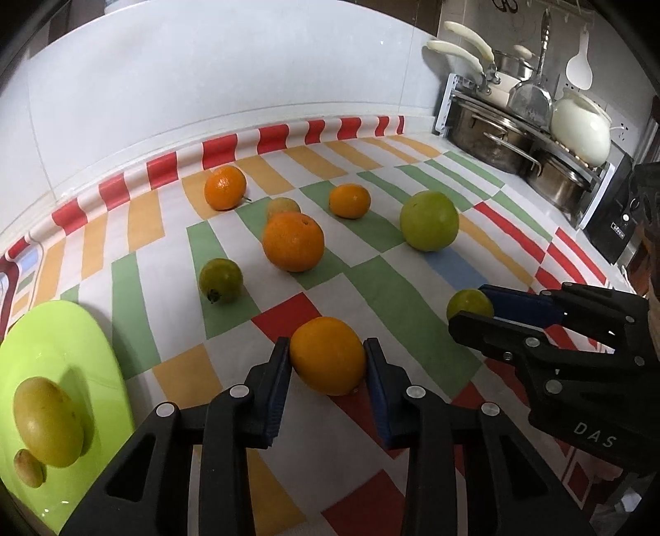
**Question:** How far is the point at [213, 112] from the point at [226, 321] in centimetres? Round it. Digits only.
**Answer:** 26

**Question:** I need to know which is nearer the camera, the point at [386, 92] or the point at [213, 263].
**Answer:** point at [213, 263]

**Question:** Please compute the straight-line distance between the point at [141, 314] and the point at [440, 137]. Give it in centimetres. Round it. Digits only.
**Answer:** 64

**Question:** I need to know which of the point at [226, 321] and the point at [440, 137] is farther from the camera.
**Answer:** point at [440, 137]

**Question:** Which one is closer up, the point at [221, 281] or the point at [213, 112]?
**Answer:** point at [221, 281]

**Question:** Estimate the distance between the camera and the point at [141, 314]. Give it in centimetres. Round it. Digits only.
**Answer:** 14

